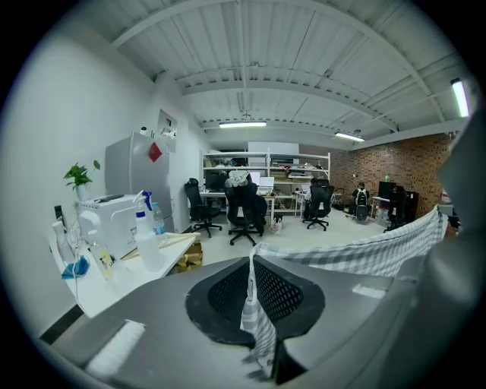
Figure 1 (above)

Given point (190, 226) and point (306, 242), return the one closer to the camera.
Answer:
Closer: point (306, 242)
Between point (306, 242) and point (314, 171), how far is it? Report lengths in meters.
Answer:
Estimated: 2.26 m.
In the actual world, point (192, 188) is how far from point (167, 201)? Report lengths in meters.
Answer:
They're about 1.03 m apart.
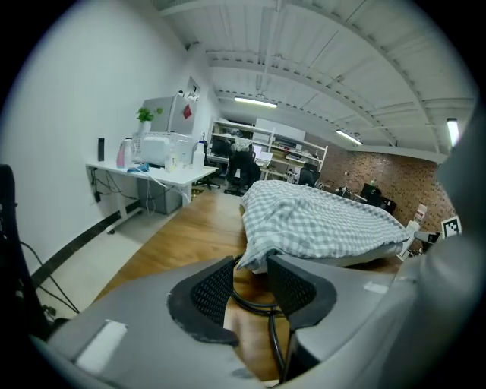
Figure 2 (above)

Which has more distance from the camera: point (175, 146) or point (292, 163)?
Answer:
Point (292, 163) sits farther back.
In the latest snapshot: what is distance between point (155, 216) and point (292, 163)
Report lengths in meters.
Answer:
My estimate is 3.67 m.
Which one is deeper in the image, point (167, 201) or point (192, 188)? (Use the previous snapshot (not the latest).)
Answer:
Point (192, 188) is further away.
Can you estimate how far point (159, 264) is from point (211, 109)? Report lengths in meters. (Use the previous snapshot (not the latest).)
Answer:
About 3.24 m apart.
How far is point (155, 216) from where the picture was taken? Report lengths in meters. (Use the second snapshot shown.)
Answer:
The camera is 1.28 m from point (155, 216).
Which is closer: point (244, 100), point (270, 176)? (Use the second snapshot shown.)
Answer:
Point (244, 100) is closer to the camera.
